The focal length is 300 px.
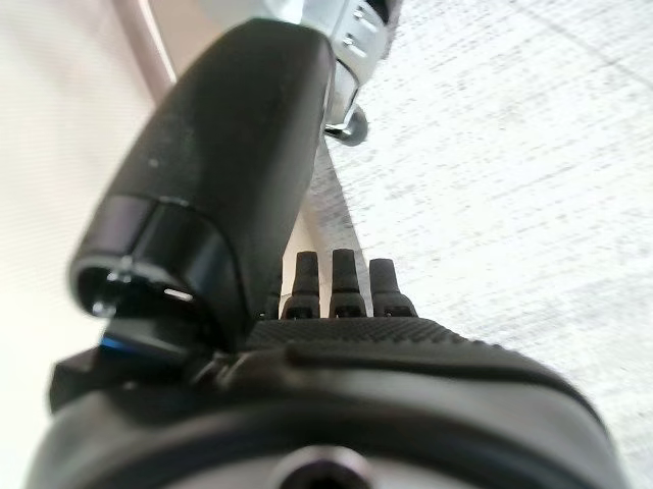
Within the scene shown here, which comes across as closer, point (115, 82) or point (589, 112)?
point (115, 82)

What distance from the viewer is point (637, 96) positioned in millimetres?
453

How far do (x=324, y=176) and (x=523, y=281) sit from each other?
401mm

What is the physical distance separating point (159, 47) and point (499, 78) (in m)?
0.482

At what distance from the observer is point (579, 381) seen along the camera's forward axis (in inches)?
22.77

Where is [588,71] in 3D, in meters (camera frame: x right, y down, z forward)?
(0.430, -0.257, 0.454)

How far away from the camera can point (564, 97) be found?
1.533 ft

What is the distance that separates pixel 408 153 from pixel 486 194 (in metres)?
0.145

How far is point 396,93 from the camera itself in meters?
0.507

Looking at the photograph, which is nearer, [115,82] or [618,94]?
[115,82]

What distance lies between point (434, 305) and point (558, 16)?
0.489 metres

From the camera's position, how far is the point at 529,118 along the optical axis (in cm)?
48.1

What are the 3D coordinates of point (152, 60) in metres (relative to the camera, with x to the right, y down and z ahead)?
(-0.154, -0.189, 0.319)

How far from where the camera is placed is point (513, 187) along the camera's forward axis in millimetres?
508

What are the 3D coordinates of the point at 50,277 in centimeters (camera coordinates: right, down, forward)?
(-20.2, 2.8, 24.8)

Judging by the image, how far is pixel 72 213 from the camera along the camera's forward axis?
0.831ft

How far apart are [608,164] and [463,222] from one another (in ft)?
0.751

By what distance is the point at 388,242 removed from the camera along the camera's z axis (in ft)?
1.873

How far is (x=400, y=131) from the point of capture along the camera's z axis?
1.708ft

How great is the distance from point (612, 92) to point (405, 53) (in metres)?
0.316

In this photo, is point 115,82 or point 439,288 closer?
point 115,82
